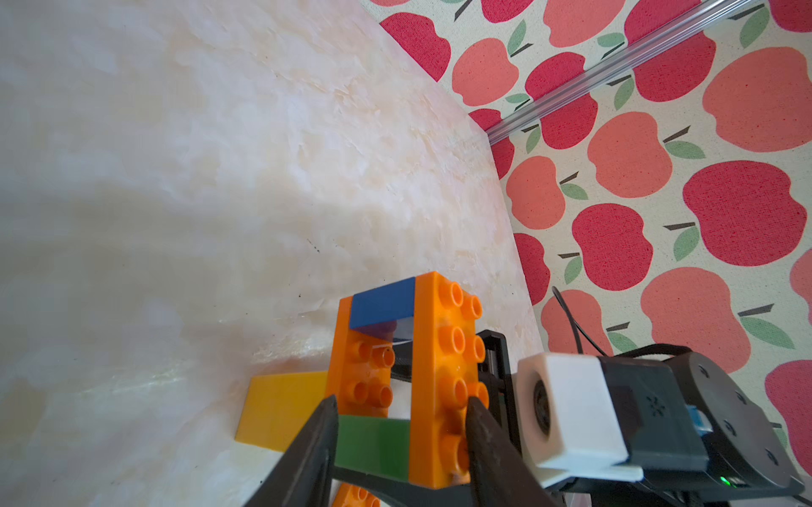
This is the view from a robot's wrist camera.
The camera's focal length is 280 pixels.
- distance from fingertips to the orange brick at pixel (446, 347): 3 cm
- camera range to the green brick at pixel (373, 439): 9 cm
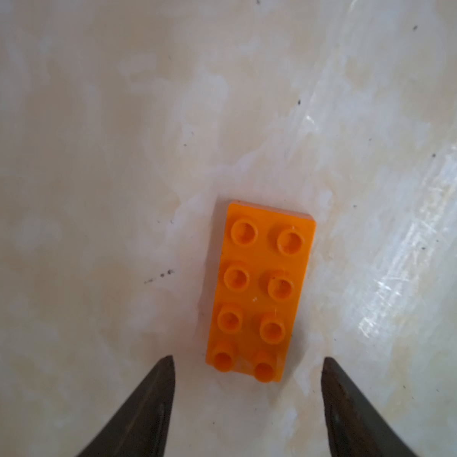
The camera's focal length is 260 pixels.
- distance from fingertips to the orange brick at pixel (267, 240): 5 cm
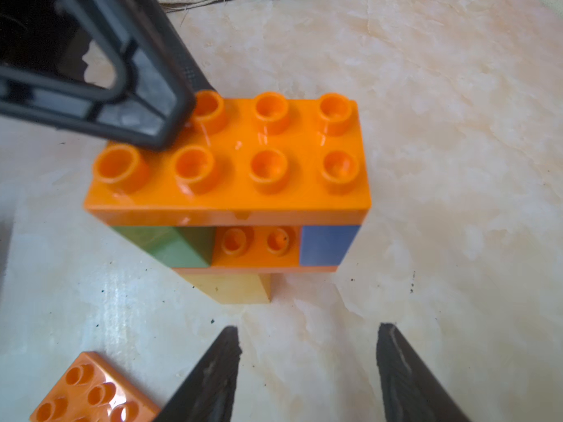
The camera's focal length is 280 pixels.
- distance from fingertips to the top orange brick at pixel (263, 160): 7 cm
